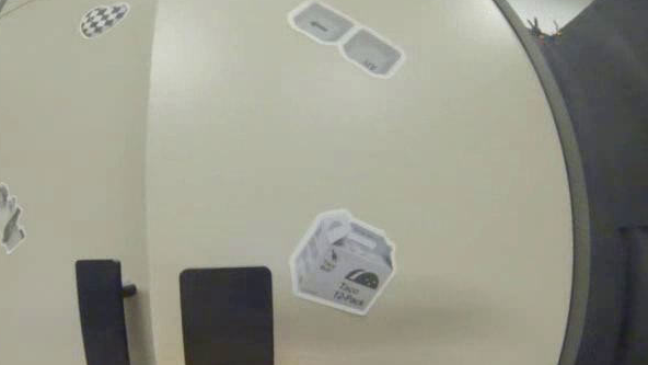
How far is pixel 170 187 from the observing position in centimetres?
14.3

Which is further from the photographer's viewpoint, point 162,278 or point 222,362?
point 162,278

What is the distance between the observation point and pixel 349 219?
14.8cm

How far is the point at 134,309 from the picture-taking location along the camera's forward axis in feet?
0.487

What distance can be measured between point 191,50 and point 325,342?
170 millimetres

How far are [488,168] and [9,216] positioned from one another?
0.288 m

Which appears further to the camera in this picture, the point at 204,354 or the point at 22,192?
the point at 22,192

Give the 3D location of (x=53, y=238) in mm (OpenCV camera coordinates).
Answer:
(-162, 31, 163)

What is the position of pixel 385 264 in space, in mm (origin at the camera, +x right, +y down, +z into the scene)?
(27, 38, 145)

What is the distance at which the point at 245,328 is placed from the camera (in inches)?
3.98

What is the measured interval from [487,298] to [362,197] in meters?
0.082

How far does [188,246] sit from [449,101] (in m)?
0.148

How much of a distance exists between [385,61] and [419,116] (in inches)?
1.40

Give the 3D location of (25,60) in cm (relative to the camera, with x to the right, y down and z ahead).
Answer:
(-22.3, -13.3, 19.4)

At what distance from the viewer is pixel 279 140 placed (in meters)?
0.153

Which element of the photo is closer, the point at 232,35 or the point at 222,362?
the point at 222,362

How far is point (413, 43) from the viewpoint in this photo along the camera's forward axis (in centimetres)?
17.4

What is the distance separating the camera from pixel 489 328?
14.5cm

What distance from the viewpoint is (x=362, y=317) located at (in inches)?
5.46

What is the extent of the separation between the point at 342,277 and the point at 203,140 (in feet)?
0.298

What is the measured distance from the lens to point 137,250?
164 mm
